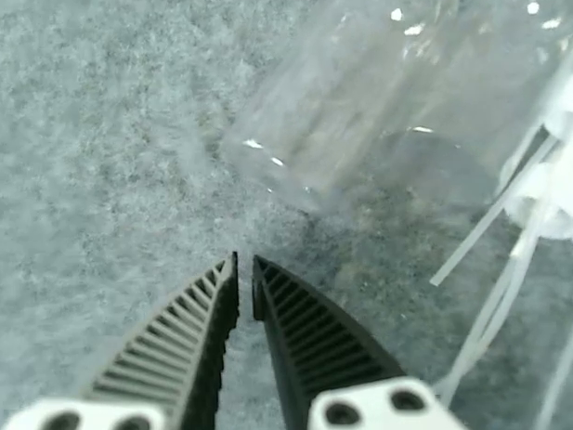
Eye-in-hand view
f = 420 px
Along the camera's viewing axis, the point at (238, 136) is 6.2 inches out.
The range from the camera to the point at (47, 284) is 5.9 inches.
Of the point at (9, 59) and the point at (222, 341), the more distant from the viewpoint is the point at (9, 59).
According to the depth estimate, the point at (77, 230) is 6.1 inches from the camera.
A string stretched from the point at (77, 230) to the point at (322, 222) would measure 3.5 inches.
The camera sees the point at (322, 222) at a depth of 5.9 inches.
